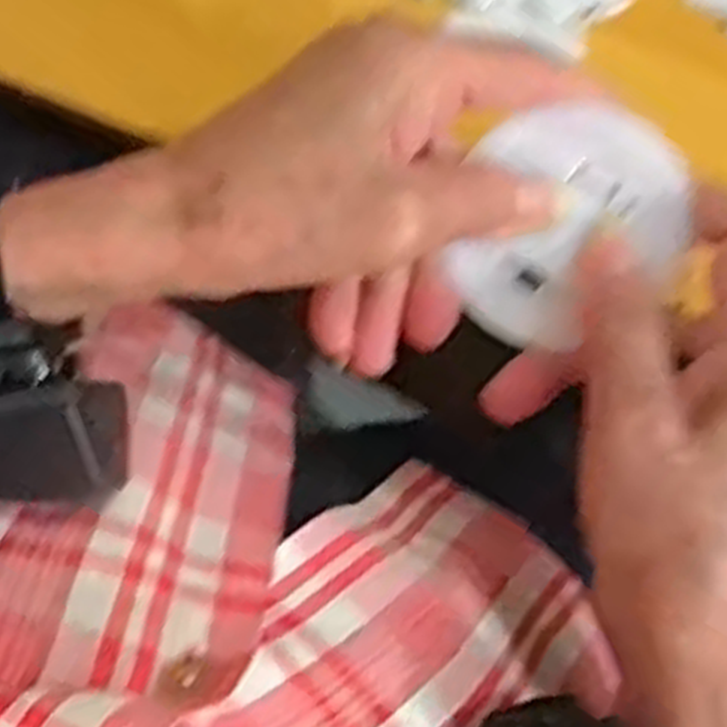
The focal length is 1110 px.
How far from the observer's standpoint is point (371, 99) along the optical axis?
10.71 inches

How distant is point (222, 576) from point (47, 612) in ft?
0.138

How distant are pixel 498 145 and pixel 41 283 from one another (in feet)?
0.427

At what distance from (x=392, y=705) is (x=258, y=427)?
0.102 meters

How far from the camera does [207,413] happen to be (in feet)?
1.077

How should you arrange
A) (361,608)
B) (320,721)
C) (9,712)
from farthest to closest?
(361,608) → (320,721) → (9,712)

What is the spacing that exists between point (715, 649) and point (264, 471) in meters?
0.127

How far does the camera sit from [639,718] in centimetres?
27.5

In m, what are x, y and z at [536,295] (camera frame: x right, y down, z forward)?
(0.049, -0.020, 0.320)

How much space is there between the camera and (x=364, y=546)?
0.302 m

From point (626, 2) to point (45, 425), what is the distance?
25.4 centimetres

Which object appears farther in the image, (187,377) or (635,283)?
(187,377)

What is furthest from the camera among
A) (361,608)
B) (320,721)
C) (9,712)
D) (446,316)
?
(446,316)

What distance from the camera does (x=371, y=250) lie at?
0.274m

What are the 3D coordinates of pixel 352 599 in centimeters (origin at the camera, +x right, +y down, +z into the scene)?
(-0.3, 6.0, 28.4)

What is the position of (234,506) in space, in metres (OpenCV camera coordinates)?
(-0.034, 0.038, 0.294)

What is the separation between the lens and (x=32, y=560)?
0.261 m

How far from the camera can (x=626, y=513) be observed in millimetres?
278

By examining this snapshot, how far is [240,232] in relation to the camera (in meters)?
0.267

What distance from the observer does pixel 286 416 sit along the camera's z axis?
14.01 inches

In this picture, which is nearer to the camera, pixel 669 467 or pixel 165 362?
pixel 669 467

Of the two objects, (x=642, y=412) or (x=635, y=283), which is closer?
(x=642, y=412)
